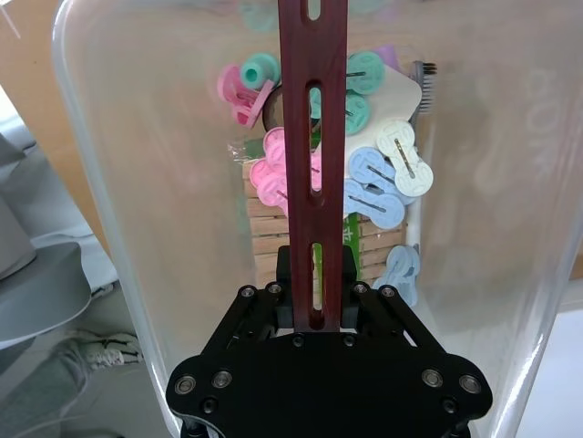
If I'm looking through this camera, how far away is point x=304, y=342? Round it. 12cm
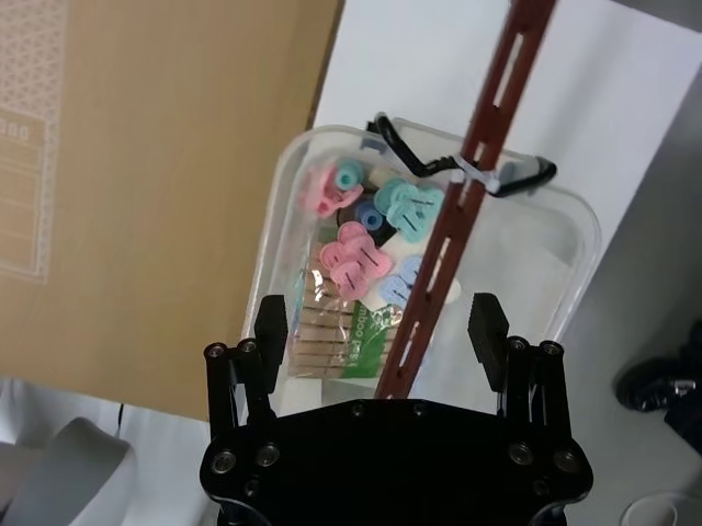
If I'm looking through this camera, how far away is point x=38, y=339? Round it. 47cm
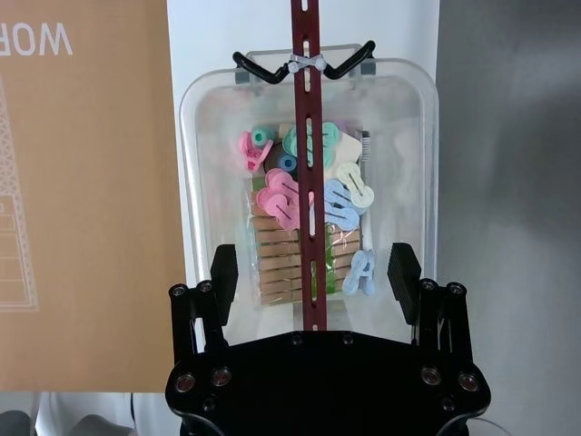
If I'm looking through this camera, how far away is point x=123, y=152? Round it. 46cm
